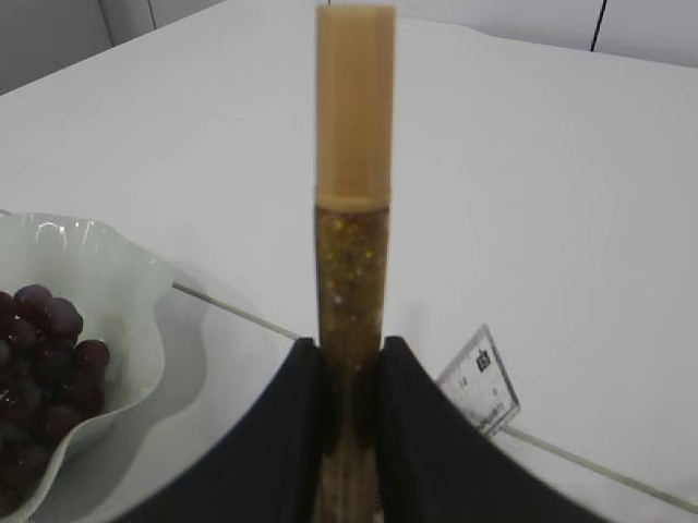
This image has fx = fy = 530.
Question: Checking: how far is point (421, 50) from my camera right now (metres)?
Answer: 0.689 m

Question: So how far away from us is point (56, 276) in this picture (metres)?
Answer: 0.344 m

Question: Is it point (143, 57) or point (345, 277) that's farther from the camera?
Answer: point (143, 57)

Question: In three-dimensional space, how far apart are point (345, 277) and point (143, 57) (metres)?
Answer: 0.700 m

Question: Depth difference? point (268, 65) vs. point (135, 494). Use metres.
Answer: 0.400 m

